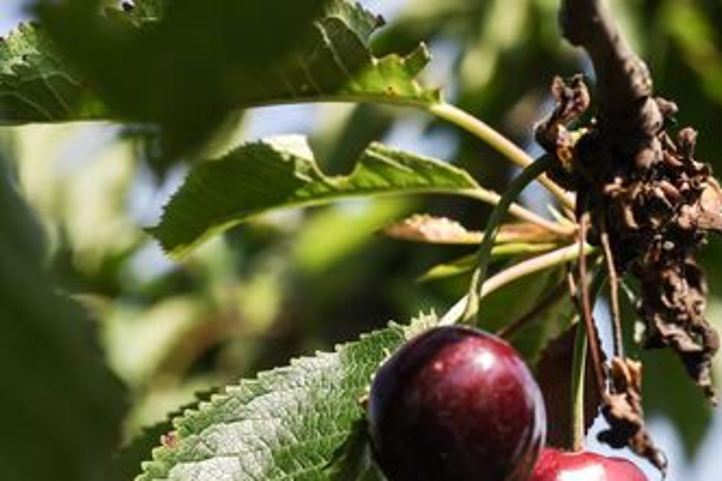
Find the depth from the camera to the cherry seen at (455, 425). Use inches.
From the viewpoint of this photo, the cherry seen at (455, 425) is 13 in away.
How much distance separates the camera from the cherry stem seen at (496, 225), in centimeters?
The cherry stem seen at (496, 225) is at a depth of 37 cm.
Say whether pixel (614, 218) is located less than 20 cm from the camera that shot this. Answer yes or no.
no
